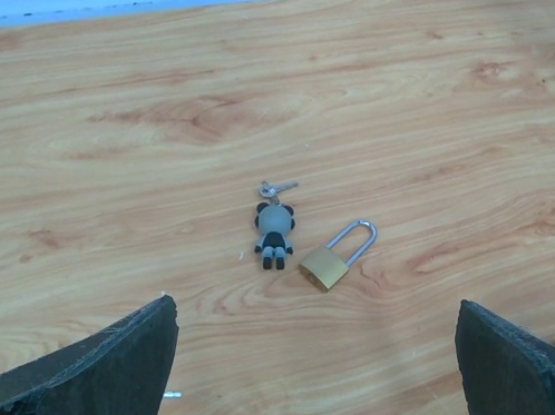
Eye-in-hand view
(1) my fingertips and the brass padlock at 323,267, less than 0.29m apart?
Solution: yes
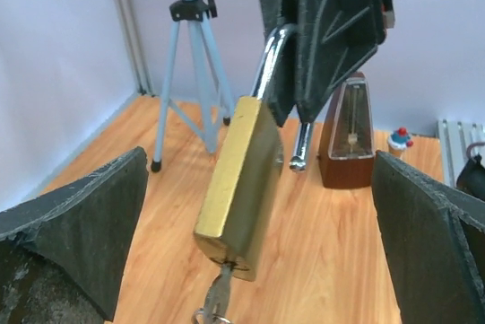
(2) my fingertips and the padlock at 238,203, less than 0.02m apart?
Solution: no
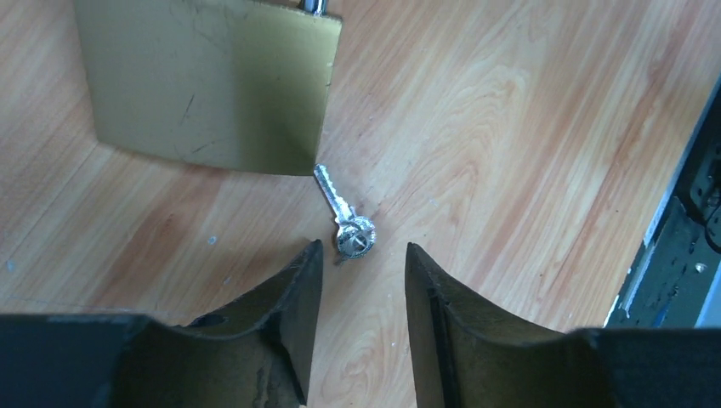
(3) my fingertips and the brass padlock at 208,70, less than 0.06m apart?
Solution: no
